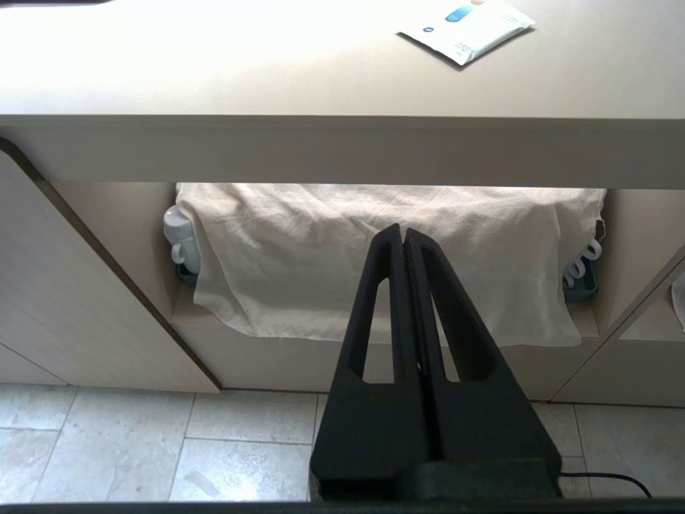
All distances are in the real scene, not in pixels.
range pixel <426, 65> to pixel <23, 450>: 133.9 cm
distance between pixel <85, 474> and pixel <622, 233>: 129.6 cm
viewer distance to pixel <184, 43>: 54.2 cm
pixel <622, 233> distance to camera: 74.0 cm
